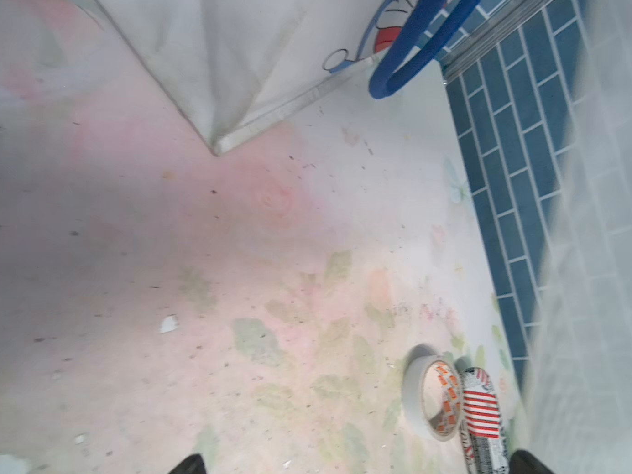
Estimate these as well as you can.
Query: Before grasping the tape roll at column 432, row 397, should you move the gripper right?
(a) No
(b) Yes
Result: (b) Yes
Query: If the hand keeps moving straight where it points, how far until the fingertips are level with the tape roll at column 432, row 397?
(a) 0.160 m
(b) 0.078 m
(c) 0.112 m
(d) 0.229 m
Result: (d) 0.229 m
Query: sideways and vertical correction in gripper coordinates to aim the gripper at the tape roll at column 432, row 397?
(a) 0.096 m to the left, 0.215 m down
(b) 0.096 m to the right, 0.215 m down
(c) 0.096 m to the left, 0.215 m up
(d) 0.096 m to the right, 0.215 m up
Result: (b) 0.096 m to the right, 0.215 m down
